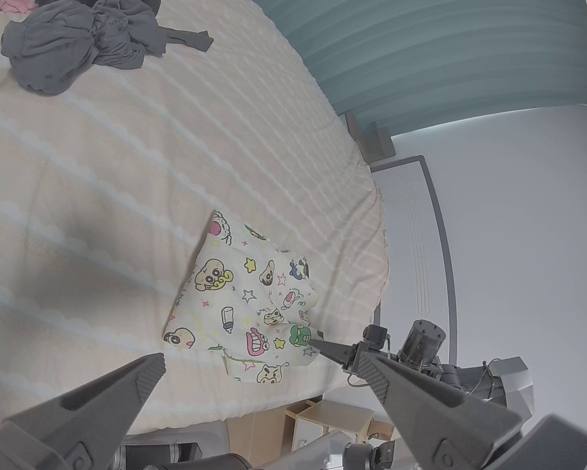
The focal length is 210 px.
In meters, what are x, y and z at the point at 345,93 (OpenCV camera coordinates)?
(0.409, -1.055, 1.409)

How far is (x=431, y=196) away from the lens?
1.298 m

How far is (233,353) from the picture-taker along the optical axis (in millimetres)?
248

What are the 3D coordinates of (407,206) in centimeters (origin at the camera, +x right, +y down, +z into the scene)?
(78.0, -20.4, 135.7)

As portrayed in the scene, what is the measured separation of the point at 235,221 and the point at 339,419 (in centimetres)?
119.9

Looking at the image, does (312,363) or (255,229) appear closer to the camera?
(255,229)

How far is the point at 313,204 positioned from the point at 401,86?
4.645 ft

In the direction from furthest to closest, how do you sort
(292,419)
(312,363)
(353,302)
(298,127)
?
(292,419) > (353,302) > (298,127) > (312,363)

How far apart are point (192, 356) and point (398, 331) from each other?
1153mm

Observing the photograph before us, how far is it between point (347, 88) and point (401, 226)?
1.051 metres

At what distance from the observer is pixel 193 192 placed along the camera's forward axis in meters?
0.290

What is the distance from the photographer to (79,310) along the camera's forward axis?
0.442 feet

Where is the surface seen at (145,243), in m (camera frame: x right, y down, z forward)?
(-0.179, 0.007, 0.215)

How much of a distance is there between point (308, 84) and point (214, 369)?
115.6 cm

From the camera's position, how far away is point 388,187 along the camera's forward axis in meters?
1.498

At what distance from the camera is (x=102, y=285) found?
162 millimetres

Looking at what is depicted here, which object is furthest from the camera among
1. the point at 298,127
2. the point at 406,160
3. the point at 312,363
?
the point at 406,160

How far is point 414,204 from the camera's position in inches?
52.69

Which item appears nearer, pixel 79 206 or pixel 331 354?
pixel 79 206

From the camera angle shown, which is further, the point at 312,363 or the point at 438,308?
the point at 438,308

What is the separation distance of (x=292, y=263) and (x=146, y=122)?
0.350 metres

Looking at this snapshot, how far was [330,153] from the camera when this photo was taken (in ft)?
2.992

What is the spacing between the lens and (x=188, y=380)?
0.219 metres
